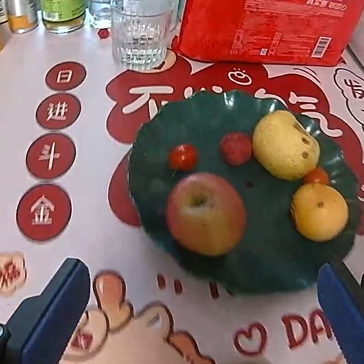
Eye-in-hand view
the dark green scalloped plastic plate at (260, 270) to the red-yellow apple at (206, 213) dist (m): 0.079
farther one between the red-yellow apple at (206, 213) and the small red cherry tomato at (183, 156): small red cherry tomato
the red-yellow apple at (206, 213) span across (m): 0.067
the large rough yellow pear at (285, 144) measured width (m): 0.071
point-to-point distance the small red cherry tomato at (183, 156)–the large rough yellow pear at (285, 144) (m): 0.099
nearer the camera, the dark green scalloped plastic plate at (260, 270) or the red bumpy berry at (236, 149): dark green scalloped plastic plate
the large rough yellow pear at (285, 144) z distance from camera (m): 0.316
